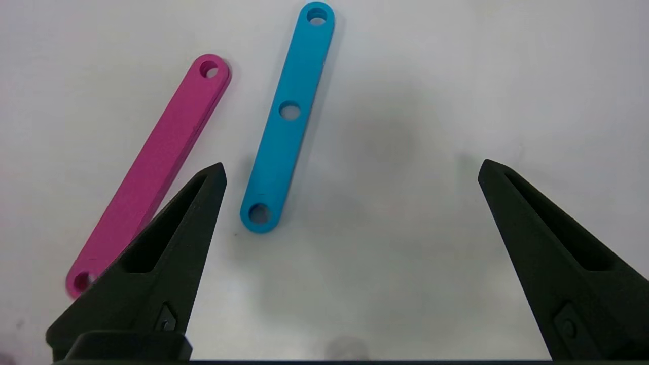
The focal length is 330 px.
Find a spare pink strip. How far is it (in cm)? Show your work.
Location: (152, 173)
Opposite edges: (130, 168), (168, 191)
Apparent span = sqrt((168 - 130)^2 + (191 - 168)^2) = 44 px
Real span: about 2.0 cm
Distance = focal length * real span / apparent span = 330 * 2.0 / 44 = 15.0 cm
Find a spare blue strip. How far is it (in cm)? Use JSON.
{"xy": [289, 116], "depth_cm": 16.2}
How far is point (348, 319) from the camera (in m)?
0.149
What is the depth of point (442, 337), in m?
0.147
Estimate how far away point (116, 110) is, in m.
0.166
